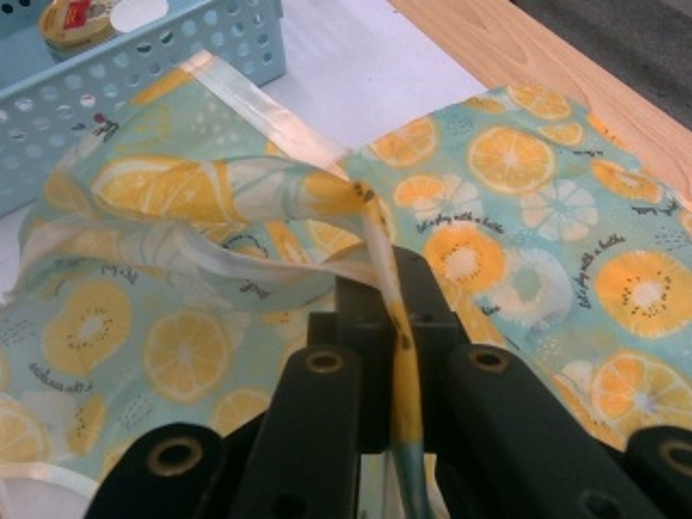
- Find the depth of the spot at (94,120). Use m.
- 0.291 metres.
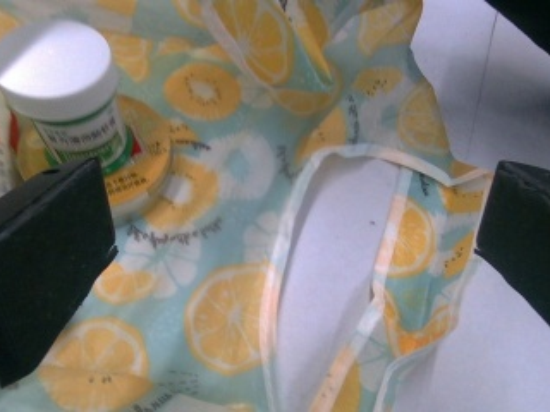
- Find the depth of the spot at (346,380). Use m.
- 0.169 metres.
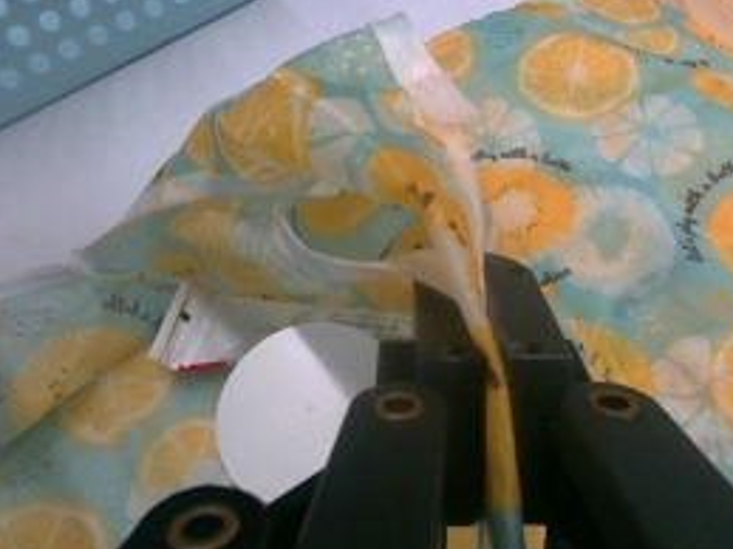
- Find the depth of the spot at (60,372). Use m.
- 0.220 metres.
